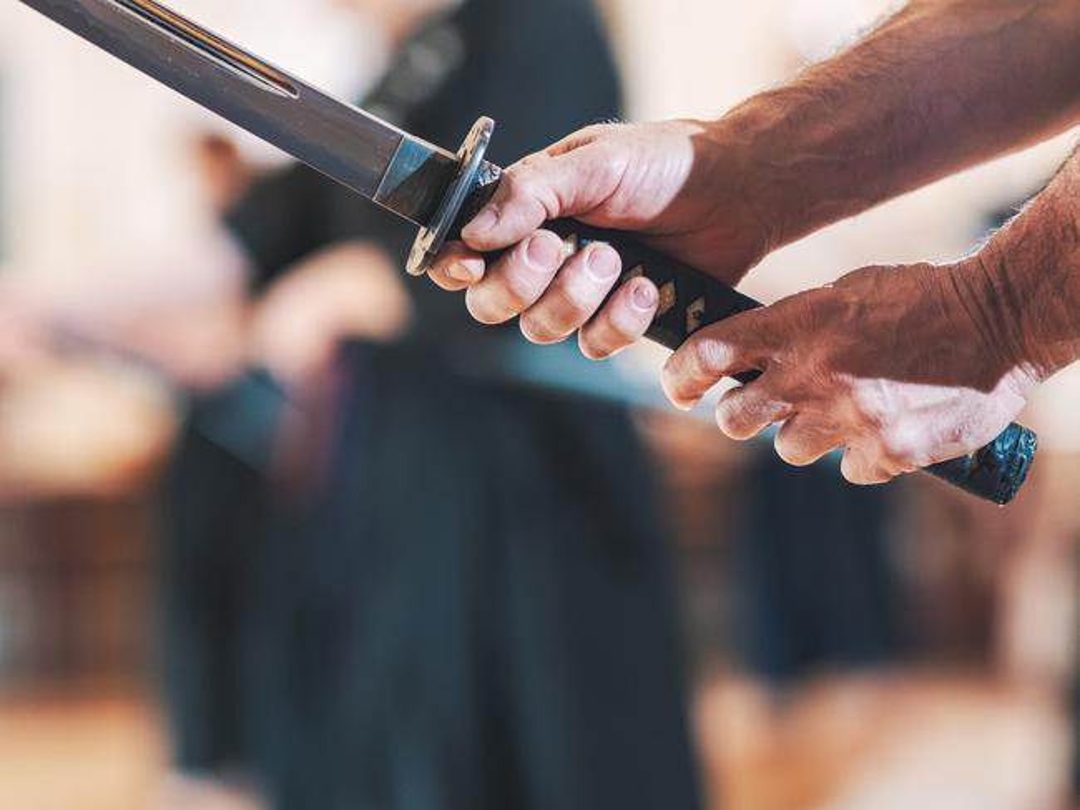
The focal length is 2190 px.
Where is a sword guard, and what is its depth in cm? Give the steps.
Location: (456, 196)
Edge pixels: (414, 274), (494, 121)
Apparent size = sqrt((494 - 414)^2 + (274 - 121)^2) = 173 px
True size ≈ 7.0 cm
Depth = focal length * true size / apparent size = 2190 * 7.0 / 173 = 88.6 cm
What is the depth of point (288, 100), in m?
0.868
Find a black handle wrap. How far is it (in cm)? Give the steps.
Location: (721, 301)
Edge pixels: (482, 186), (1021, 480)
Apparent size = sqrt((1021 - 482)^2 + (480 - 186)^2) = 614 px
True size ≈ 26.8 cm
Depth = focal length * true size / apparent size = 2190 * 26.8 / 614 = 95.6 cm
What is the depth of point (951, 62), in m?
0.975
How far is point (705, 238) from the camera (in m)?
0.975
